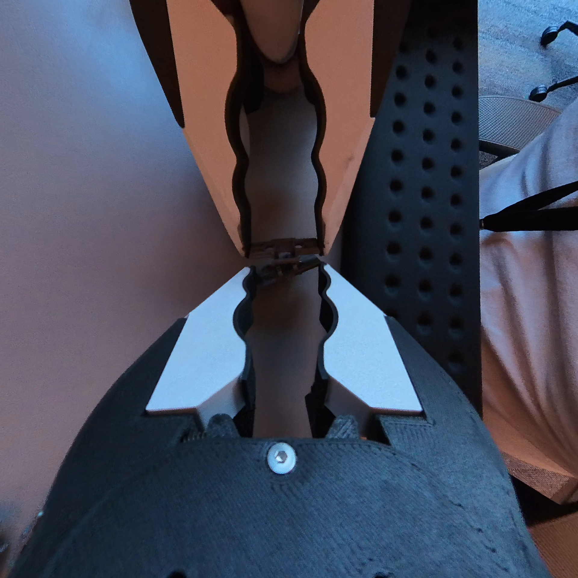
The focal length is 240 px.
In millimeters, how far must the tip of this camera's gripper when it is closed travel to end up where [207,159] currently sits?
72

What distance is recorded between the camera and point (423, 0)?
0.597 feet

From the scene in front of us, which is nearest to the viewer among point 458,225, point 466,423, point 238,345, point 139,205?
point 466,423

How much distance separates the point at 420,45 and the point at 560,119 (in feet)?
0.427

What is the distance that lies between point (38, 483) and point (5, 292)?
3.92 inches

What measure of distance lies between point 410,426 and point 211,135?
0.413 ft

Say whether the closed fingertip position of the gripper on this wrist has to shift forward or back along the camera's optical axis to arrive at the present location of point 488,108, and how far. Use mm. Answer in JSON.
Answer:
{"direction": "forward", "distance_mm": 193}

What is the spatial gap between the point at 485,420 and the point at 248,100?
0.333m

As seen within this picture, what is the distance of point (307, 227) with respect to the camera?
167 mm

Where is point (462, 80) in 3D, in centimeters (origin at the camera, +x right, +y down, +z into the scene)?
(13.0, -15.6, 18.2)

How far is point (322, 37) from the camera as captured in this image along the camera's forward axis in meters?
0.088

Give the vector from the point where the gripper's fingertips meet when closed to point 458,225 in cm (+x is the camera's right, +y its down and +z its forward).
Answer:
(11.8, -3.0, 1.4)

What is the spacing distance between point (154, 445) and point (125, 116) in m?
0.186

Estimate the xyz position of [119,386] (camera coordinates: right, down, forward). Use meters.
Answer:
(-0.048, 0.028, 0.069)

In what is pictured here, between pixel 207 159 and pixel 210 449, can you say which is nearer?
pixel 210 449

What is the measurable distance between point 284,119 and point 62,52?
138mm

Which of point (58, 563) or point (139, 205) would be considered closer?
point (58, 563)

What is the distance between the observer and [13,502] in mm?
120

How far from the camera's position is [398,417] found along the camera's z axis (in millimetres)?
61

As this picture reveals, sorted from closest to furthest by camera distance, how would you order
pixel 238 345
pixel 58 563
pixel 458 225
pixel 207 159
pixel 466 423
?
pixel 58 563 → pixel 466 423 → pixel 238 345 → pixel 207 159 → pixel 458 225

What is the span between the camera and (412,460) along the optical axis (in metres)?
0.050

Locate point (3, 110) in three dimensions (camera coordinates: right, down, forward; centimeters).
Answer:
(-16.2, -10.1, 13.7)

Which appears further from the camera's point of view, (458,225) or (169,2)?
(458,225)

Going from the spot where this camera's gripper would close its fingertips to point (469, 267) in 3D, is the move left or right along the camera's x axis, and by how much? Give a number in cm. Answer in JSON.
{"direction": "right", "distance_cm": 12.3}

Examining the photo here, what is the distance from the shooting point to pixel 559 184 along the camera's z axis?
0.176 meters

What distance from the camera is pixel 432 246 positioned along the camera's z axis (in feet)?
0.527

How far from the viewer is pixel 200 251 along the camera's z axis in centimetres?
15.2
